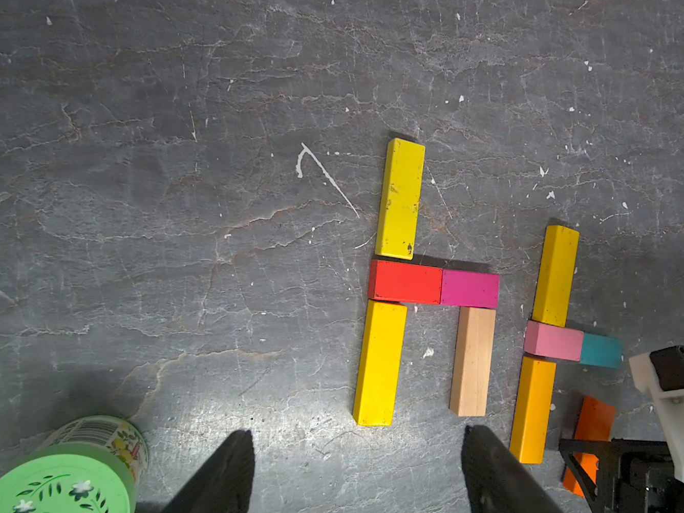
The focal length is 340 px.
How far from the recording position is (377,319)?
10.55 inches

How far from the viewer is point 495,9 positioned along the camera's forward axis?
0.319 m

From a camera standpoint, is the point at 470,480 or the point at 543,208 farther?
the point at 543,208

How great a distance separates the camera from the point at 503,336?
32.1 centimetres

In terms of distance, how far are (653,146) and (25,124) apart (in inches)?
22.87

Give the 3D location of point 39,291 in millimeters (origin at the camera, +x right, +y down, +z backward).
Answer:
(-184, 20, -219)

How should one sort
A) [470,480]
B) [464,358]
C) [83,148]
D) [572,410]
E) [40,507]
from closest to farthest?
[470,480] < [40,507] < [83,148] < [464,358] < [572,410]

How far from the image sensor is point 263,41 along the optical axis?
0.846 ft

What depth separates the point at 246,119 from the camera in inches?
10.01

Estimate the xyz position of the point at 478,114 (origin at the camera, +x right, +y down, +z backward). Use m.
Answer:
(0.127, -0.123, -0.313)

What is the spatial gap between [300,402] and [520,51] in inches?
14.27

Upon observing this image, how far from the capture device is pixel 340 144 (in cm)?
27.4

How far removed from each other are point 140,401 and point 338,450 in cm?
14.6

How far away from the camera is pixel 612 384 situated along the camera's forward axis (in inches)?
14.30

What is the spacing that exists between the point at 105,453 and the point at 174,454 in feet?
0.184

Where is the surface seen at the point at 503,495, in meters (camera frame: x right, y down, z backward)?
(0.034, 0.047, -0.070)

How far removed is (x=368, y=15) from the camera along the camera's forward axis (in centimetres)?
28.2

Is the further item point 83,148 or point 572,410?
point 572,410

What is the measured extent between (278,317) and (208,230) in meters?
0.076

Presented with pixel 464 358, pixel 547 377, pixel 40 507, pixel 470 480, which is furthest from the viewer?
pixel 547 377

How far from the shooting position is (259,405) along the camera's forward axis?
0.839 feet

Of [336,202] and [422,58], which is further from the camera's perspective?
[422,58]

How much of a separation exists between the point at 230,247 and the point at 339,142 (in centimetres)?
11.3
